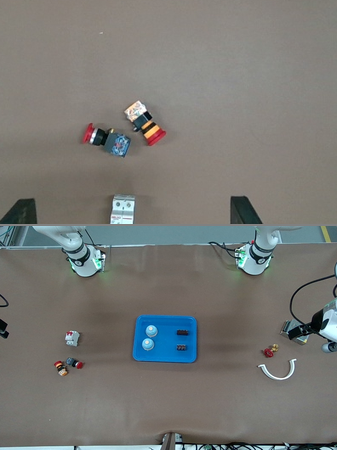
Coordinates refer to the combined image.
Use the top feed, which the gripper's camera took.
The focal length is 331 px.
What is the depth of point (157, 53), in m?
0.597
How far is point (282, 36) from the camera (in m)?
0.607
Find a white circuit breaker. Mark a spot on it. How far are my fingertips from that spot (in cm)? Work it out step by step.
Where the fingertips would meet: pixel (133, 203), depth ~ 16.4 cm
White circuit breaker: pixel (123, 220), depth ~ 51.7 cm
Ahead = object depth - fingertip depth = 51.7 - 16.4 = 35.3 cm
Right of the fingertips ~ -3.9 cm
Down from the fingertips ~ 15.7 cm
Distance = sqrt(ahead**2 + right**2 + down**2) = sqrt(35.3**2 + (-3.9)**2 + 15.7**2) = 38.8 cm
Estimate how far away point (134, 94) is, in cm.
59.2
